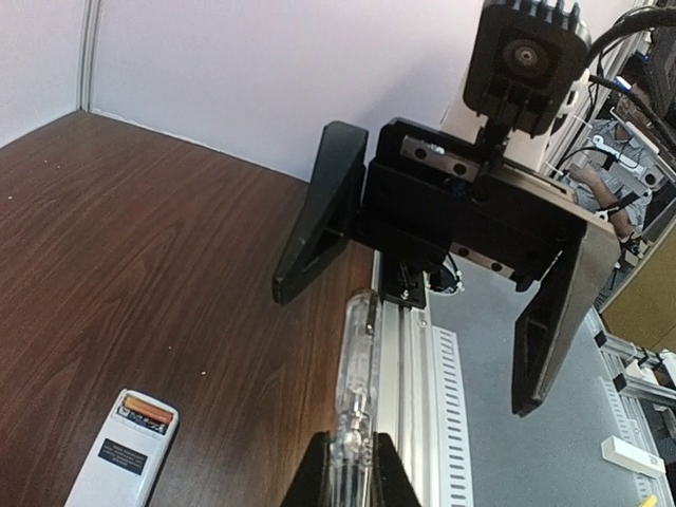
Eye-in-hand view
Question: the depth at pixel (175, 219)? A rough figure will do. Write numbers in words.
Answer: Forty-five centimetres

Question: distance pixel (268, 184) and pixel (567, 431)
A rough figure will do. Write numbers in words.
Answer: Sixty-two centimetres

Question: How far is pixel (567, 431) from me, looking through this camera? A rough figure will do. Write numbers in words.
Answer: Thirty-nine centimetres

